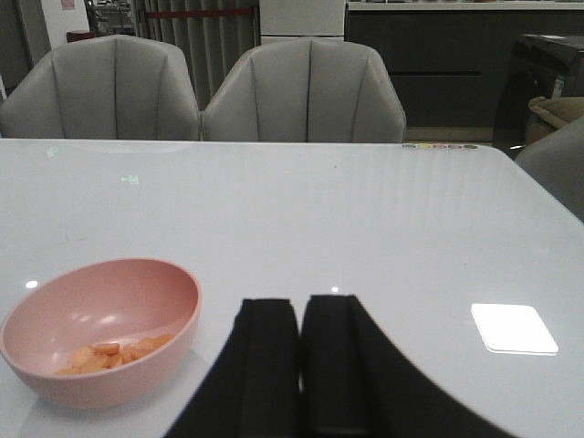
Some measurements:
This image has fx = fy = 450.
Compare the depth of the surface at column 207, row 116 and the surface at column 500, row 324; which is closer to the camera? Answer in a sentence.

The surface at column 500, row 324 is the nearer one.

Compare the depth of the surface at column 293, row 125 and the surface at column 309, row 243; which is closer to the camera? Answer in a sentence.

The surface at column 309, row 243 is the nearer one.

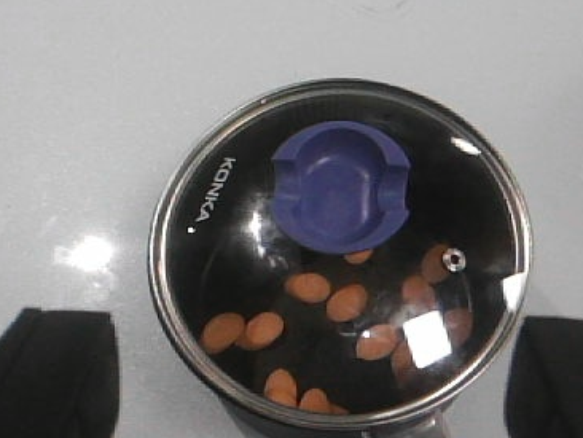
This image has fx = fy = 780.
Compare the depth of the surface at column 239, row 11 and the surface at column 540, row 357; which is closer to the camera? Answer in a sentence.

The surface at column 540, row 357 is the nearer one.

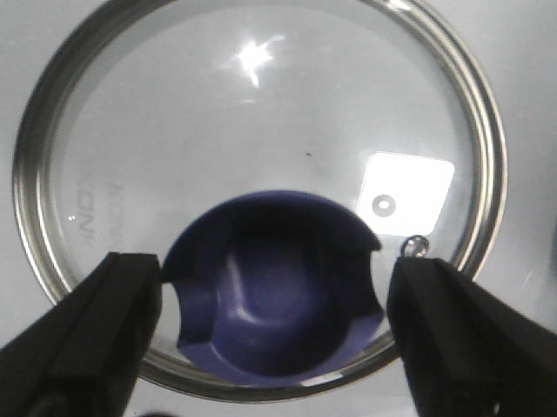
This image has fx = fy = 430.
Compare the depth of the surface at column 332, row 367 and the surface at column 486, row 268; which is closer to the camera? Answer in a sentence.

The surface at column 332, row 367 is the nearer one.

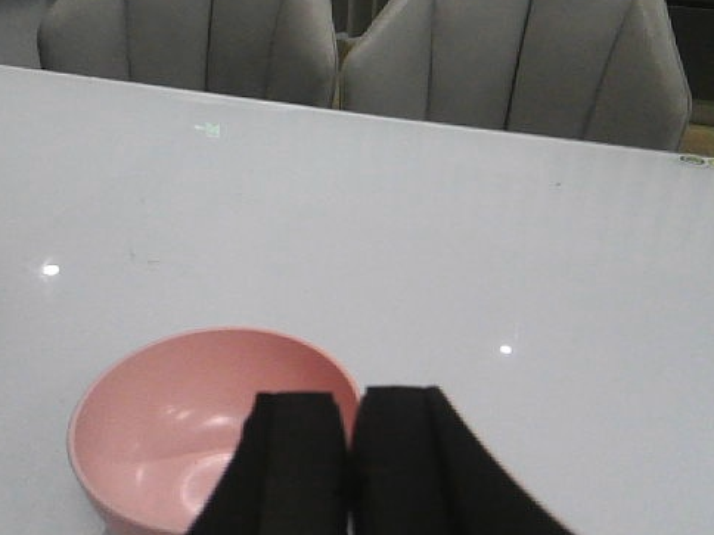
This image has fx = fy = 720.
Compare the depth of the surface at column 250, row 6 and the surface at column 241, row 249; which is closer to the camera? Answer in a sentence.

The surface at column 241, row 249 is the nearer one.

